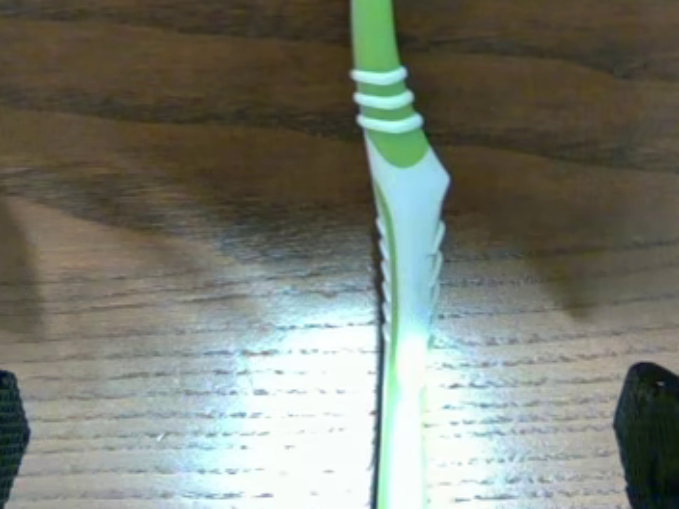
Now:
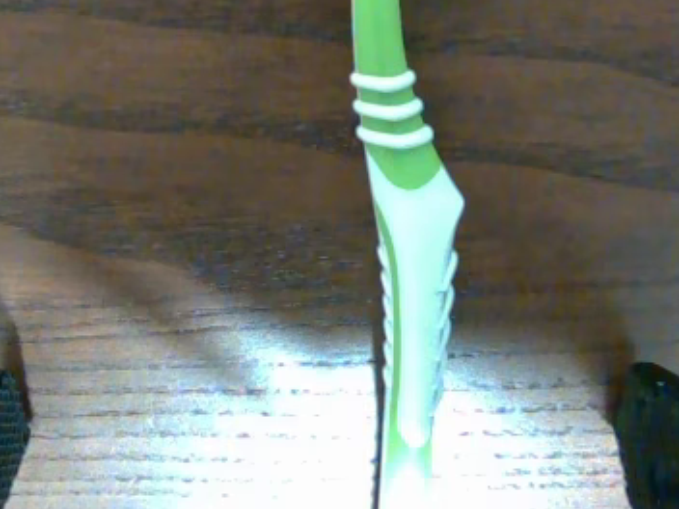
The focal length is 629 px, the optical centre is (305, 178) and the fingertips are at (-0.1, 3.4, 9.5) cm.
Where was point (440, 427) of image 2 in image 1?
[433, 380]
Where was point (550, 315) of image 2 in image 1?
[525, 278]
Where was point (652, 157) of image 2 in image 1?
[609, 139]
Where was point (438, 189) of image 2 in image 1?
[427, 168]
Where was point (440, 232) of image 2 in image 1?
[429, 205]
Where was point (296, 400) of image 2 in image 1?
[306, 358]
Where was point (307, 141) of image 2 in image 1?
[314, 129]
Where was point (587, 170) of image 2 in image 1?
[553, 151]
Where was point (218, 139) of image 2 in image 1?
[238, 129]
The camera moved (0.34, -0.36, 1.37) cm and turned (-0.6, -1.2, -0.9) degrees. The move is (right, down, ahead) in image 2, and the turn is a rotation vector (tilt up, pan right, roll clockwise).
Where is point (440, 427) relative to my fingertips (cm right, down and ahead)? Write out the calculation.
Same point in image 1: (433, 380)
Lens distortion: small
Without the rotation = (433, 380) rotated by (0.6, 1.2, 0.9) degrees = (443, 376)
Shift in y = 376 − 427 = -51 px
Pixels from centre = 376 − 178 = 198 px
Depth = (focal length × move down − pixels from centre × move ahead) ÷ shift = (629 × (-0.36) − 198 × 1.37) ÷ (-51) = (-226.44 − 271.26) ÷ (-51) = -497.7 ÷ (-51) = 9.8 cm
Right of the camera = (x − centre x) × depth ÷ focal length = (440 − 305) × 9.8 ÷ 629 = 2.1 cm
Down from the camera = (y − centre y) × depth ÷ focal length = (427 − 178) × 9.8 ÷ 629 = 3.9 cm
Offset = (right, down, depth) − fingertips = (2.1, 3.9, 9.8) − (-0.1, 3.4, 9.5) = (2.2, 0.5, 0.3) cm
Would the fingertips close on that exact spot? maybe
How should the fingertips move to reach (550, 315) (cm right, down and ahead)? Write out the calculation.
Same point in image 1: (525, 278)
Lens distortion: small
Without the rotation = (525, 278) rotated by (0.6, 1.2, 0.9) degrees = (538, 276)
Shift in y = 276 − 315 = -39 px
Pixels from centre = 276 − 178 = 98 px
Depth = (focal length × move down − pixels from centre × move ahead) ÷ shift = (629 × (-0.36) − 98 × 1.37) ÷ (-39) = (-226.44 − 134.26) ÷ (-39) = -360.7 ÷ (-39) = 9.2 cm
Right of the camera = (x − centre x) × depth ÷ focal length = (550 − 305) × 9.2 ÷ 629 = 3.6 cm
Down from the camera = (y − centre y) × depth ÷ focal length = (315 − 178) × 9.2 ÷ 629 = 2.0 cm
Offset = (right, down, depth) − fingertips = (3.6, 2.0, 9.2) − (-0.1, 3.4, 9.5) = (3.7, -1.4, -0.3) cm
Would the fingertips close on that exact spot? maybe
